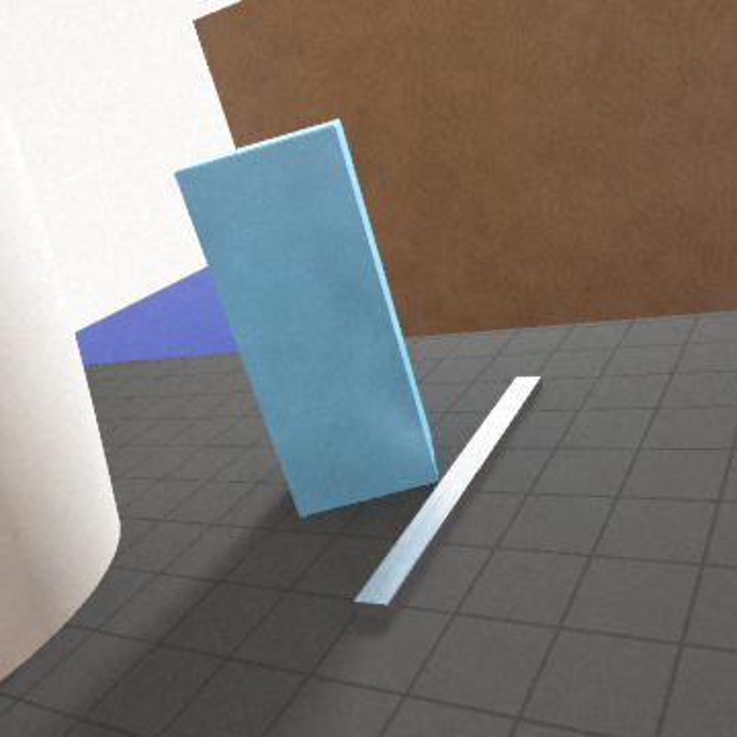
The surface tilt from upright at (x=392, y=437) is 0 deg.
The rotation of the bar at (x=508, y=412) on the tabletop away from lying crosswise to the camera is 61 deg.
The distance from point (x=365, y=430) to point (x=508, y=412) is 7.0 centimeters.
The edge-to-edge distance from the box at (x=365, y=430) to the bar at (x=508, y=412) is 0.5 centimeters.
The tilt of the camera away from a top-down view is 71 deg.
